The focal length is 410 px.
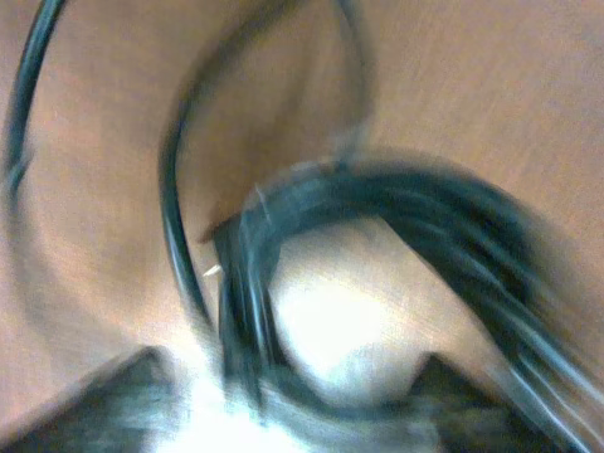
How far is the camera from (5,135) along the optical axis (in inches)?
6.22

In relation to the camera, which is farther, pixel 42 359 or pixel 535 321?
pixel 535 321

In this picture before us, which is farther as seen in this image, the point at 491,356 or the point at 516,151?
the point at 491,356

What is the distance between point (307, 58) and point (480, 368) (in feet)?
0.676

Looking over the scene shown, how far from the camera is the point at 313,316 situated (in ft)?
0.678

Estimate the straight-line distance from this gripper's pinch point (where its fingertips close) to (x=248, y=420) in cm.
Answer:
13.8

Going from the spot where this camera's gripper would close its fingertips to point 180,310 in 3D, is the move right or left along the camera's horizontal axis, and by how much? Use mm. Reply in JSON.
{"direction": "left", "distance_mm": 56}

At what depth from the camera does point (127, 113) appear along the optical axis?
0.549 ft

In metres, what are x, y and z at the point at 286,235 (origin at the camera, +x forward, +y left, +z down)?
(0.193, 0.007, 0.004)

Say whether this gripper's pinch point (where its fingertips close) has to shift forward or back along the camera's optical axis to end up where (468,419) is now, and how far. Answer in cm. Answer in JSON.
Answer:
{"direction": "back", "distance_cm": 1.9}

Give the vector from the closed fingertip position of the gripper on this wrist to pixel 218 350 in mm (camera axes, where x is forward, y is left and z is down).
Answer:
(103, 39, 26)

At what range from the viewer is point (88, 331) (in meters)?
0.184

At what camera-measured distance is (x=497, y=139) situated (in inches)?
8.53

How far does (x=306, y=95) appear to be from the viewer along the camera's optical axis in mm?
185

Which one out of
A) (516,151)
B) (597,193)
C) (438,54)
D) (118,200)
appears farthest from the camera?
(597,193)

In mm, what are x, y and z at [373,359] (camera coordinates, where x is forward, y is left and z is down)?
(223, -39, 73)

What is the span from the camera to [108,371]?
190 mm

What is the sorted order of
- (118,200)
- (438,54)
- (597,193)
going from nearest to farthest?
1. (118,200)
2. (438,54)
3. (597,193)

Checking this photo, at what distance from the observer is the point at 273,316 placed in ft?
0.656

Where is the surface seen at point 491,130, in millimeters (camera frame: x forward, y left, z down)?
(214, -100, -51)

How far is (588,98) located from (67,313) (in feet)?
0.951

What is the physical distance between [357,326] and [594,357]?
0.604ft

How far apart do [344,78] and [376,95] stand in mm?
18

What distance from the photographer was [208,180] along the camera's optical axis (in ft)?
0.598

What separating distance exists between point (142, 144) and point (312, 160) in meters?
0.075

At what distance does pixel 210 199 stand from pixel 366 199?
0.075 meters

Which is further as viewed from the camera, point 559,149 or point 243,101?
point 559,149
